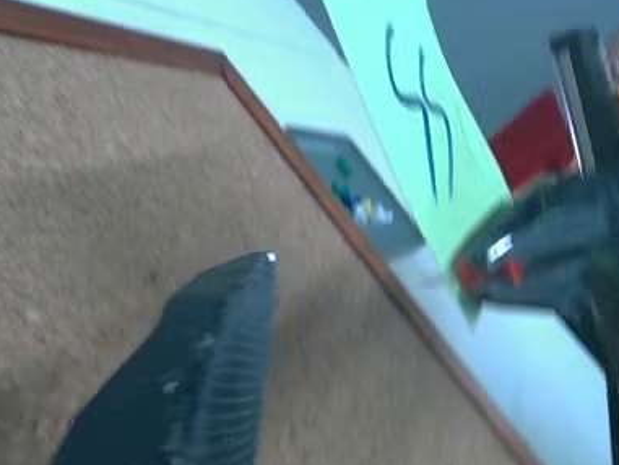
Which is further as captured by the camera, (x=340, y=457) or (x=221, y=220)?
(x=221, y=220)

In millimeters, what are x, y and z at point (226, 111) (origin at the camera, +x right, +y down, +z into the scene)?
(-39, -58, 308)

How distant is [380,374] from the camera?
0.245 metres

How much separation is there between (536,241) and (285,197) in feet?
0.592

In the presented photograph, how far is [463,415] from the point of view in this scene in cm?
27.5

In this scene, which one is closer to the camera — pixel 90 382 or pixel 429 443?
pixel 90 382

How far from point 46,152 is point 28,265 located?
0.150 feet

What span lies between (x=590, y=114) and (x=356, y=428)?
12.5 centimetres

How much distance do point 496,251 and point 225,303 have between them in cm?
5.9

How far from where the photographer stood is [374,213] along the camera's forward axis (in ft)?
1.264

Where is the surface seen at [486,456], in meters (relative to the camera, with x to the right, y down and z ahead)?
(0.076, 0.096, 0.265)

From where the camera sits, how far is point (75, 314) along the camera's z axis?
15.9cm

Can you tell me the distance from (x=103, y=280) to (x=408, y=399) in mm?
131

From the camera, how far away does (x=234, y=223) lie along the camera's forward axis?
0.242 meters

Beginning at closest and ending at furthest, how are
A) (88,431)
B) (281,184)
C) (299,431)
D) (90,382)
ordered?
(88,431) → (90,382) → (299,431) → (281,184)

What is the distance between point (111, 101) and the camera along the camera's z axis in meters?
0.236

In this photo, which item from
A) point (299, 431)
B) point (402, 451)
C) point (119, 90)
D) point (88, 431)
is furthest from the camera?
point (119, 90)

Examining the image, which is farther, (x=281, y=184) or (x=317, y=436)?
(x=281, y=184)

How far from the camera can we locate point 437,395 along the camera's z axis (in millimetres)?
268

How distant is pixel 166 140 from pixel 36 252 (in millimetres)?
93

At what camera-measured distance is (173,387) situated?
0.068 meters

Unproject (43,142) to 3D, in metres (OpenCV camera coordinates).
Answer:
(-0.077, -0.026, 0.193)

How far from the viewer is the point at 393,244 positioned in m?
0.375
